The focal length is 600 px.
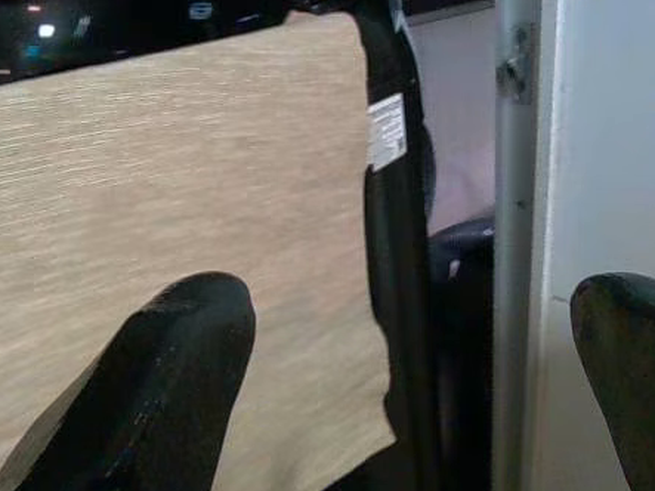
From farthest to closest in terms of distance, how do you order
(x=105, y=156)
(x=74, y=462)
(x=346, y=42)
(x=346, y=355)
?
(x=346, y=355) → (x=346, y=42) → (x=105, y=156) → (x=74, y=462)

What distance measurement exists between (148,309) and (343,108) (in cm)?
30.1

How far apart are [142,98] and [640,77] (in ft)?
1.070

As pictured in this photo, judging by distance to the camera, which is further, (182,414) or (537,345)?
(537,345)

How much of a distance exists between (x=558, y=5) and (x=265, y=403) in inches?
13.12

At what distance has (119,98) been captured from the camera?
27.4 centimetres

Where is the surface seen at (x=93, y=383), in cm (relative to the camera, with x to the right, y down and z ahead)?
(-2.6, 1.5, 7.0)

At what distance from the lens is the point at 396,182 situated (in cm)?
42.6

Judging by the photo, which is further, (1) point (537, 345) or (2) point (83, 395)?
(1) point (537, 345)

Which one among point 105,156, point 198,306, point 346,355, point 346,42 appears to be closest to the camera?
point 198,306

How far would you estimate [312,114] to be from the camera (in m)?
0.351

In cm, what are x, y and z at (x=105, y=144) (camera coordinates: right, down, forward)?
(-9.8, -4.5, 27.4)

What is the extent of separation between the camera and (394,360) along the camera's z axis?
18.57 inches

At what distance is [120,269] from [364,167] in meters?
0.171

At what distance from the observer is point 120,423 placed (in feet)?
0.212

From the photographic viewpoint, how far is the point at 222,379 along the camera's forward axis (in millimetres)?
89

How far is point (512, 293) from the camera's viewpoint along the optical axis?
1.857 feet

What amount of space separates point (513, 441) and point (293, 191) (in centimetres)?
46.7

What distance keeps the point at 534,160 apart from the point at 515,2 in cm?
12.4

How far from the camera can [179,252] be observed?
0.308 metres

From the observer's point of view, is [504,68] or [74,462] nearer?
[74,462]

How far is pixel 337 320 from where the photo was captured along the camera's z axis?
407 mm

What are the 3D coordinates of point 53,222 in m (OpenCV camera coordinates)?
(-0.116, -0.010, 0.266)
